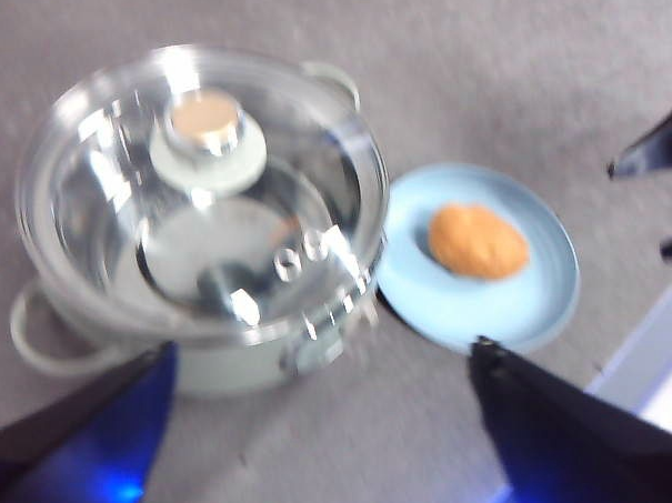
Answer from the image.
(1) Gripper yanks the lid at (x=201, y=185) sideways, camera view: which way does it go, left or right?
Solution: Right.
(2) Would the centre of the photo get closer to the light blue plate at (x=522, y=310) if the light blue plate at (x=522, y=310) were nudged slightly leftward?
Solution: Yes.
